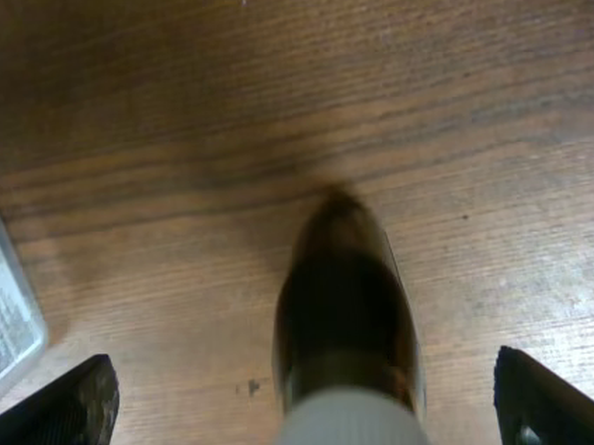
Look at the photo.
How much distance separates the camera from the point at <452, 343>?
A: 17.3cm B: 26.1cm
A
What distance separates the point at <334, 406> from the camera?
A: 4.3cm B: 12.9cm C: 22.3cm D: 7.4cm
D
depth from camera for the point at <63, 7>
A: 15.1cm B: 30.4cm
A
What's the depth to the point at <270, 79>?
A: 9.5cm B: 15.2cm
B
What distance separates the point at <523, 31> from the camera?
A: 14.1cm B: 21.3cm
A
